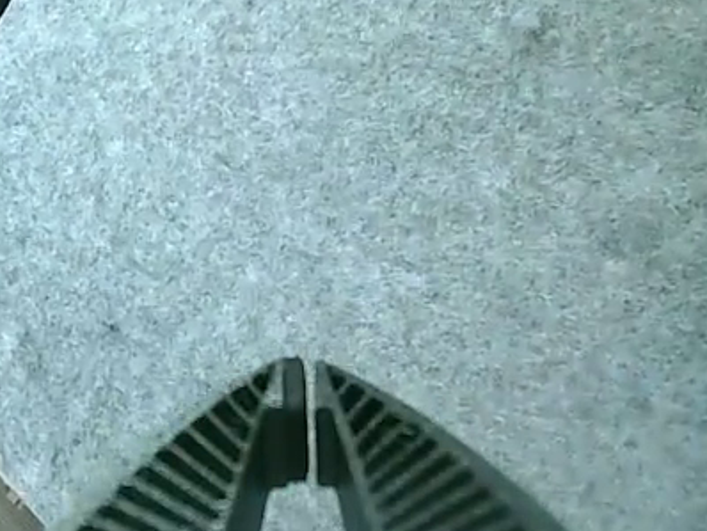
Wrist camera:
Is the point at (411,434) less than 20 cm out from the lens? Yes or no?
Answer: Yes.
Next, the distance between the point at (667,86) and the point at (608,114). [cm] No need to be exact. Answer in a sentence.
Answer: The direct distance between the point at (667,86) and the point at (608,114) works out to 2 cm.
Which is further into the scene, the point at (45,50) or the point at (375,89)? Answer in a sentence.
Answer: Between the point at (45,50) and the point at (375,89), the greater distance from the camera belongs to the point at (45,50).
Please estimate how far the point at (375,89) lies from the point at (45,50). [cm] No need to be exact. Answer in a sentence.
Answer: The point at (375,89) and the point at (45,50) sit about 17 cm from each other.
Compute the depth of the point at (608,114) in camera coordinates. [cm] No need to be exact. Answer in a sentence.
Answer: The distance from the camera to the point at (608,114) comes out to 26 cm.
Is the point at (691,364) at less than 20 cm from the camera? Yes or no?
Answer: No.
